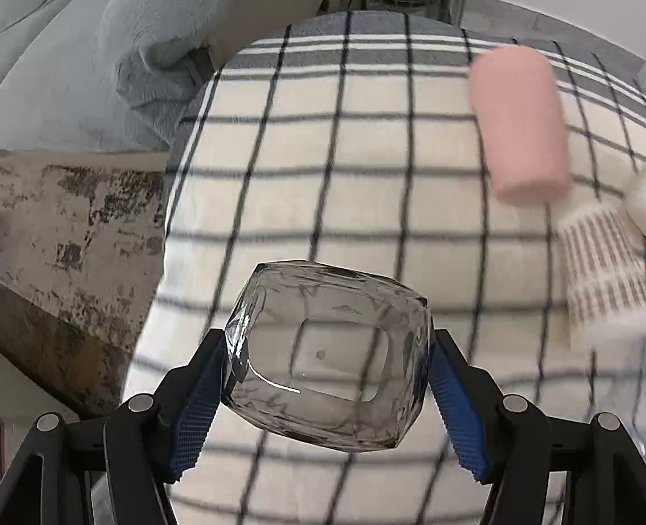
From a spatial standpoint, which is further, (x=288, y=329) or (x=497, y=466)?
(x=288, y=329)

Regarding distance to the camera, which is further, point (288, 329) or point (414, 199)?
point (414, 199)

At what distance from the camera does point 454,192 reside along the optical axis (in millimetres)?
240

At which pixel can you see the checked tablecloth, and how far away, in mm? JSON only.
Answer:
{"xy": [332, 147], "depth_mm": 258}

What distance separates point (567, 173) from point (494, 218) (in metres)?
0.066

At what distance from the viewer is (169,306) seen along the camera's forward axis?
239 millimetres

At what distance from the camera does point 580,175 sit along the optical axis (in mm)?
231

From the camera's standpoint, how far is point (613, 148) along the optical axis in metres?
0.232

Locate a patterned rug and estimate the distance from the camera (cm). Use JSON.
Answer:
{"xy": [66, 226], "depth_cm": 84.3}

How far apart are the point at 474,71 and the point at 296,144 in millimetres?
151

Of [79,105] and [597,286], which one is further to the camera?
[79,105]

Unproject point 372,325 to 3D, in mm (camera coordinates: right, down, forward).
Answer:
(14, 19, 100)

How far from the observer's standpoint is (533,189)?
0.195 metres

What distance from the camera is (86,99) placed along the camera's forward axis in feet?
1.385

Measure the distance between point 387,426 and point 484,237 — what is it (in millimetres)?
185

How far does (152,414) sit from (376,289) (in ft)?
0.243

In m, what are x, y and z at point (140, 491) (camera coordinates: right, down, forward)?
(-0.033, 0.042, 0.047)

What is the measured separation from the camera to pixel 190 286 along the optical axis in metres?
0.240

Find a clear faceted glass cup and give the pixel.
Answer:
(326, 355)

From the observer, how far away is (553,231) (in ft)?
0.734
